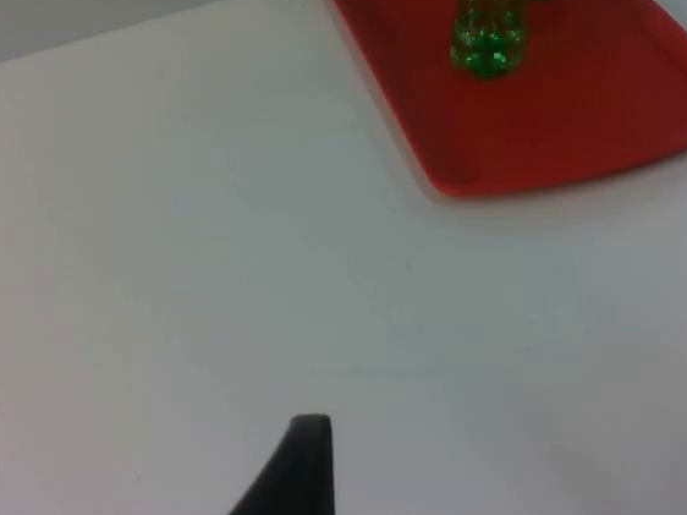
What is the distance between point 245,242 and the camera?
0.533 metres

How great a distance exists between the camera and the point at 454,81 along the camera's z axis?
2.054 feet

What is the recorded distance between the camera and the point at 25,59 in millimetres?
697

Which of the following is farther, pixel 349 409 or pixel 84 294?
pixel 84 294

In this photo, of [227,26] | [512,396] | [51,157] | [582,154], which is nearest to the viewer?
[512,396]

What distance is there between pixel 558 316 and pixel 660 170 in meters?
0.157

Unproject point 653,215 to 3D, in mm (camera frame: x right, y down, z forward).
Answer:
(214, -29, 520)

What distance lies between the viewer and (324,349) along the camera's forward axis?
47.0 cm

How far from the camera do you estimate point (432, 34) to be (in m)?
0.671

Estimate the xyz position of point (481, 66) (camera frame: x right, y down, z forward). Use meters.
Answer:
(0.113, -0.156, 0.615)

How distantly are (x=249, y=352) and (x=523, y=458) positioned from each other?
17.6cm

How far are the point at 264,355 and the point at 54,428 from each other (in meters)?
0.130

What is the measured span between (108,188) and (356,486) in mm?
307

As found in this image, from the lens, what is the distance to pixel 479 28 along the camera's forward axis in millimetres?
594

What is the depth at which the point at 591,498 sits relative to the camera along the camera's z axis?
1.304 feet

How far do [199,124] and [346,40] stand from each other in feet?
0.523

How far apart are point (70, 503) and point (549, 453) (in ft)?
0.872

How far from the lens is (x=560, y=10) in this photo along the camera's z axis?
678mm

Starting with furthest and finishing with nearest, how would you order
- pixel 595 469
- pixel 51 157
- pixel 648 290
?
pixel 51 157, pixel 648 290, pixel 595 469

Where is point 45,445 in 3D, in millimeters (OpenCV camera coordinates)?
(-173, 110, 443)

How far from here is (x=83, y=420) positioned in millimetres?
452

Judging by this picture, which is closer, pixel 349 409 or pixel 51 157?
pixel 349 409

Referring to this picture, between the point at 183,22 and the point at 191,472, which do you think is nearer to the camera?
the point at 191,472
